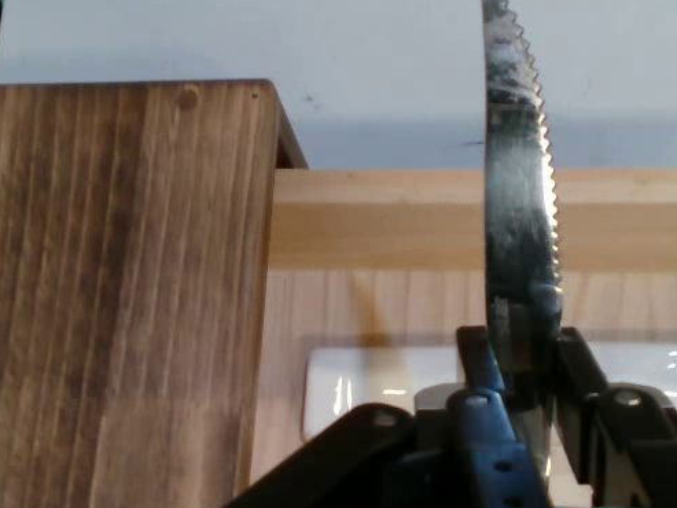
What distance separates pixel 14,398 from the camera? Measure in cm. 29.6 cm
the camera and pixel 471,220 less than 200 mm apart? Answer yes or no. no
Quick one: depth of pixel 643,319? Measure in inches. 15.1 in
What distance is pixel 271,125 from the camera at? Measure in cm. 32.2 cm
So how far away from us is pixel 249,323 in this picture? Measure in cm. 29.3 cm
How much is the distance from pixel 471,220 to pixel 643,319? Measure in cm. 10.8 cm
